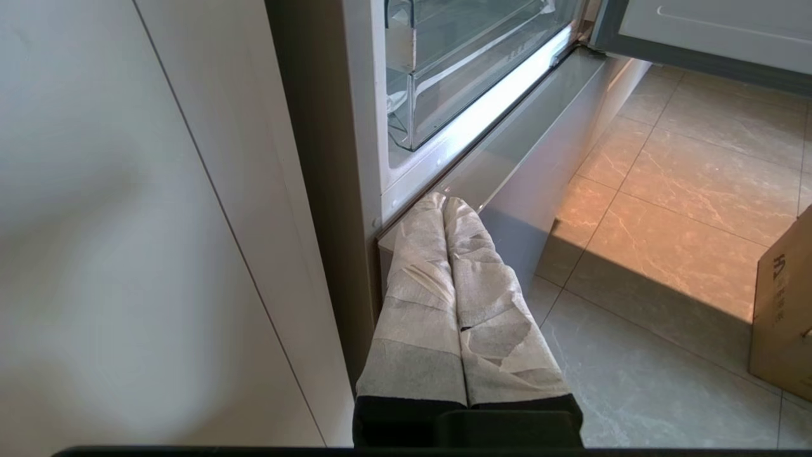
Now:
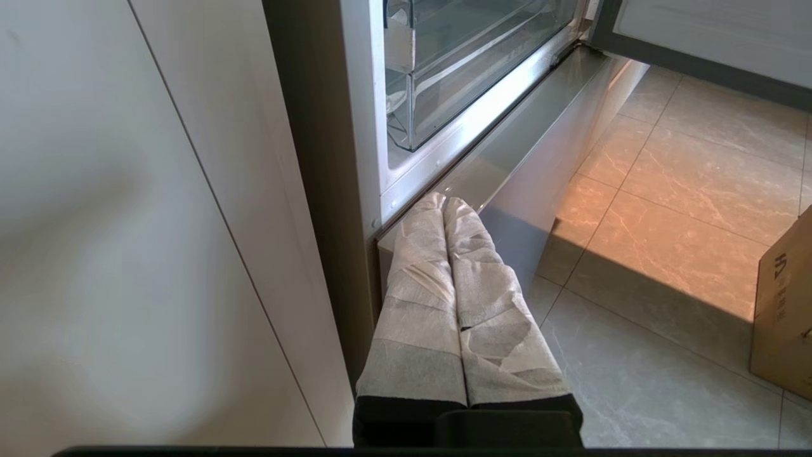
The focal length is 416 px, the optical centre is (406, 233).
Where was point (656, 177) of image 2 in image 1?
[655, 178]
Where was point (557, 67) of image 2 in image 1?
[556, 68]
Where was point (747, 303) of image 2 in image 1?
[746, 304]
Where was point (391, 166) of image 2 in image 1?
[391, 166]
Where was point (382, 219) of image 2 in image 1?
[382, 219]
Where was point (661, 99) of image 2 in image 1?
[660, 101]
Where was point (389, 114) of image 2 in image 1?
[390, 114]
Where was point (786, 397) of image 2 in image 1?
[785, 398]
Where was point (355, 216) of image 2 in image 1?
[356, 215]
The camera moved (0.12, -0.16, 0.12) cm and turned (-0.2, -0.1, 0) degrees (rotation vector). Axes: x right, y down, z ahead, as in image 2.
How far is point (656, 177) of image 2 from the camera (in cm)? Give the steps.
In image 1: (655, 178)
Lens distortion: small
Without the rotation = (655, 178) rotated by (0.2, 0.1, 0) degrees = (656, 176)
Shift in y = 176 - 177 = -1 px, too small to triangulate
Estimated depth ≈ 177.7 cm
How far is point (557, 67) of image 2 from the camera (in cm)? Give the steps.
In image 1: (556, 68)
Lens distortion: small
Without the rotation = (556, 68) rotated by (0.2, 0.1, 0) degrees = (557, 66)
Shift in y = 66 - 67 = -1 px, too small to triangulate
Estimated depth ≈ 66.6 cm
